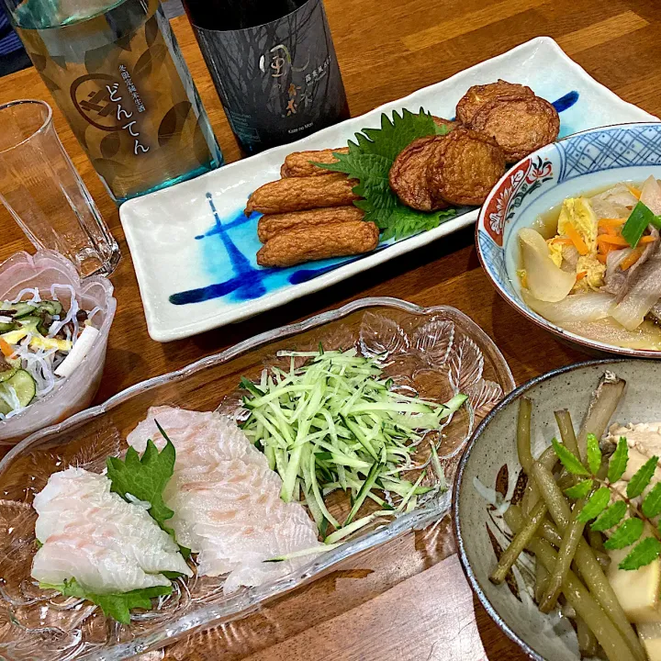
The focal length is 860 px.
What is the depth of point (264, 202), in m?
0.563
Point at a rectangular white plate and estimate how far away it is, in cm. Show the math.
Pixel: (227, 242)
Edge pixels: (139, 283), (587, 73)
Size in pixels = √((587 − 139)² + (283 − 73)²) = 495 px
True size ≈ 33.1 cm
Depth = focal length × true size ÷ size in pixels = 860 × 33.1 ÷ 495 = 57.5 cm
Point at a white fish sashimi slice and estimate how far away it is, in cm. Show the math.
Pixel: (227, 498)
Edge pixels: (161, 407), (280, 576)
Size in pixels = √((280 − 161)² + (576 − 407)²) = 207 px
True size ≈ 9.9 cm
Depth = focal length × true size ÷ size in pixels = 860 × 9.9 ÷ 207 = 41.1 cm
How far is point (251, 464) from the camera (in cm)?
42.8
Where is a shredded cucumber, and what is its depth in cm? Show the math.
Pixel: (341, 433)
Edge pixels: (240, 386), (442, 481)
Size in pixels = √((442 − 240)² + (481 − 386)²) = 223 px
True size ≈ 11.6 cm
Depth = focal length × true size ÷ size in pixels = 860 × 11.6 ÷ 223 = 44.7 cm
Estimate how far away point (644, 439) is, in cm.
37.8
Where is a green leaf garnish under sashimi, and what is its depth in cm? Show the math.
Pixel: (146, 479)
Edge pixels: (133, 448), (186, 558)
Size in pixels = √((186 − 133)² + (558 − 448)²) = 122 px
True size ≈ 5.7 cm
Depth = focal length × true size ÷ size in pixels = 860 × 5.7 ÷ 122 = 40.2 cm
